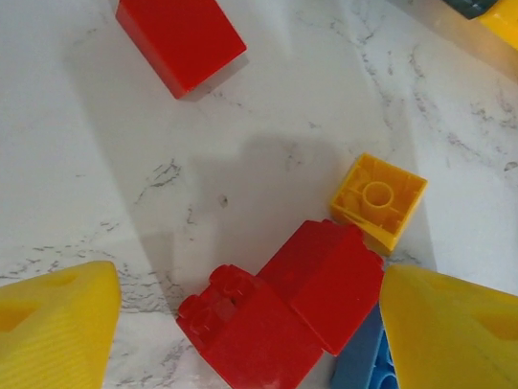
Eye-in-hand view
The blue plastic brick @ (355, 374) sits 103 mm from the gripper's fingertips.
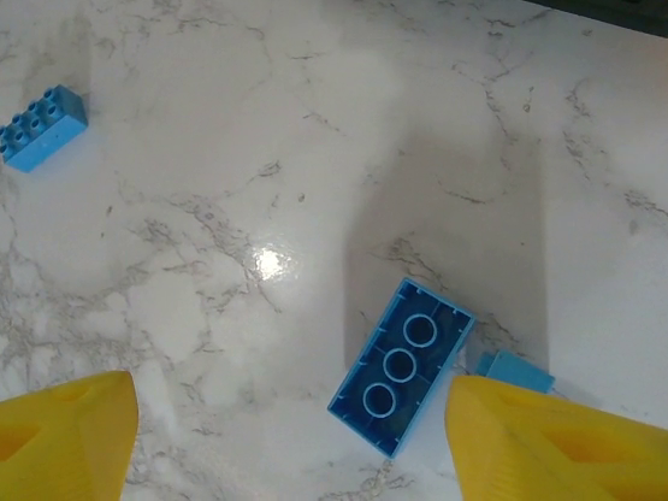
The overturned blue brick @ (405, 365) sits 109 mm from the gripper's fingertips.
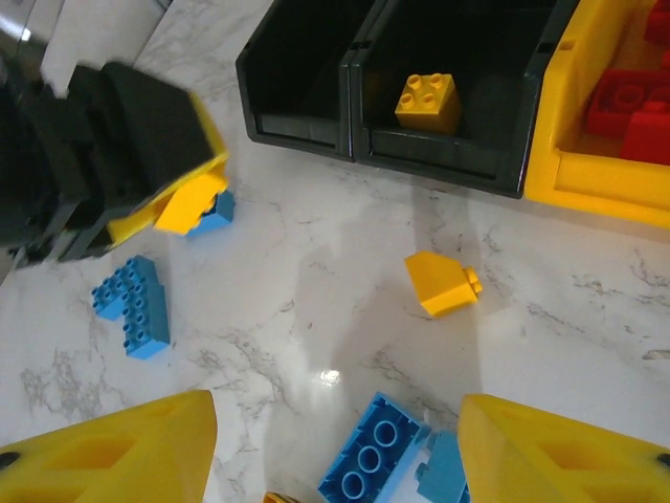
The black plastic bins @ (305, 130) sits 271 mm from the gripper's fingertips.
